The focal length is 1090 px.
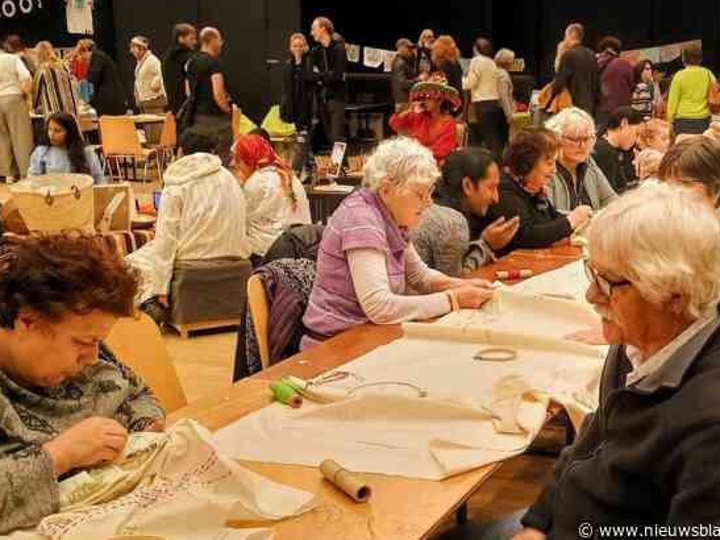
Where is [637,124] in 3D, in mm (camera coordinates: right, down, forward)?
(1825, -956, 7171)

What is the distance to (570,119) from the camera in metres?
5.44

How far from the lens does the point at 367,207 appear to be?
11.6 ft

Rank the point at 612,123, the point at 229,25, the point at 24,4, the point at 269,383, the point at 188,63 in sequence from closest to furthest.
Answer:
the point at 269,383 → the point at 612,123 → the point at 188,63 → the point at 229,25 → the point at 24,4

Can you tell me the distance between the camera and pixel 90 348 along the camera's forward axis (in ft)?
6.57

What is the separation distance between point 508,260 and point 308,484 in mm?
2517

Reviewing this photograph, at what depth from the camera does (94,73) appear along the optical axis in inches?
504

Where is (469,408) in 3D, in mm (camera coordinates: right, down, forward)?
(250, 318, 2497)

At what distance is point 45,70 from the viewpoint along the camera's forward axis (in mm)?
11174

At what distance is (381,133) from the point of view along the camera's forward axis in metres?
14.3

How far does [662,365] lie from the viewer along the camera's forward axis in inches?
67.6

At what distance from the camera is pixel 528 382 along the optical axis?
107 inches

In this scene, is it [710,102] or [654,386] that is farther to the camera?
[710,102]

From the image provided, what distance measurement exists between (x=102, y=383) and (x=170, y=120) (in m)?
9.66

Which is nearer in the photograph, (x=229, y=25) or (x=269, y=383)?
(x=269, y=383)

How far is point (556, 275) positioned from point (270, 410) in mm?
1760

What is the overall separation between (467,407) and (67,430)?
921 millimetres

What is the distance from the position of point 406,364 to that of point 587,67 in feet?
24.8

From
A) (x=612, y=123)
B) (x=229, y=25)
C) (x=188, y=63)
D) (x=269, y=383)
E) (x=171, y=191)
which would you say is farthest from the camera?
(x=229, y=25)

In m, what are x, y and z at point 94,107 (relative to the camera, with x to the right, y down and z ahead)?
(-3.23, -1.97, 13.14)

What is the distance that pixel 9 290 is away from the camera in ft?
6.29

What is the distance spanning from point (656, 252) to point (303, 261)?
214 cm

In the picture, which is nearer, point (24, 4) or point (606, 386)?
point (606, 386)
